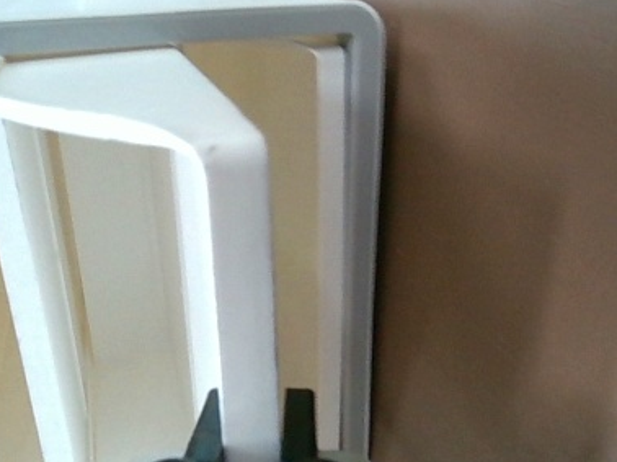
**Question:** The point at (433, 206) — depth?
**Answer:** ~254 mm.

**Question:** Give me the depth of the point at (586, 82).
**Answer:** ~169 mm.

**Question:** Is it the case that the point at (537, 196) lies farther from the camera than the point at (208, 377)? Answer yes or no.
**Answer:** Yes.

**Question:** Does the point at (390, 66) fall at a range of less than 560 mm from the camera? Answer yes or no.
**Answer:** Yes.

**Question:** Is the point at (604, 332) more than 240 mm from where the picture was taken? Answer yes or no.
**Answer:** No.

